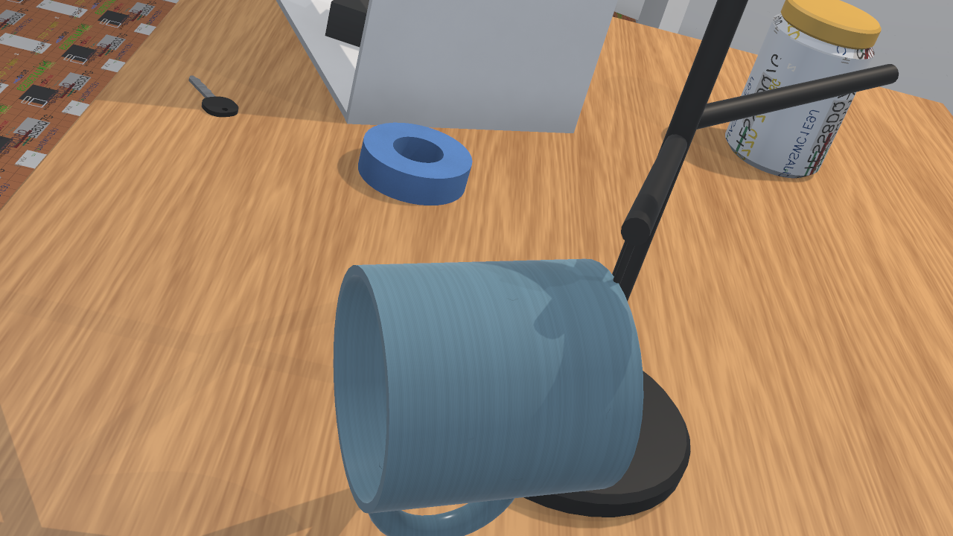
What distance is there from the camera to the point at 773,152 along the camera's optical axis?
2.615 ft

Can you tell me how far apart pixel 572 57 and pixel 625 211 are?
0.12 meters

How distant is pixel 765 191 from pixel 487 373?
530mm

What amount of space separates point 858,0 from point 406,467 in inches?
142.01

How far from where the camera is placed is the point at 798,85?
0.45 m

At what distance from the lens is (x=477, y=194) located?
0.67m

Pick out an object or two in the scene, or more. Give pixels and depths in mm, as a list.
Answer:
- mug (482,387): 301 mm

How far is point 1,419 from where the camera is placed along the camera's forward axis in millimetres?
422

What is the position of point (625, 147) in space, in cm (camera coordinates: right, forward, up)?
(10.9, 78.5, 8.8)

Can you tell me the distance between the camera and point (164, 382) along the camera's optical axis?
46.2 cm

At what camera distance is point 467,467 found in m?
0.31

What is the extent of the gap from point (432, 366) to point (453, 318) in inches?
0.65

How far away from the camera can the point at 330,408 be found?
47.4 cm

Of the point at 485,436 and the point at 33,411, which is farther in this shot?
the point at 33,411

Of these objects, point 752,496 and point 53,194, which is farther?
point 53,194

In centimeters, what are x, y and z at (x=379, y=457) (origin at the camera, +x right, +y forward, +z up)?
(-3.2, 35.4, -6.3)

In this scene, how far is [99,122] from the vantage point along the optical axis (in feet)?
2.06

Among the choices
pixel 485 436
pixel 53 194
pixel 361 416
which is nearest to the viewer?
pixel 485 436
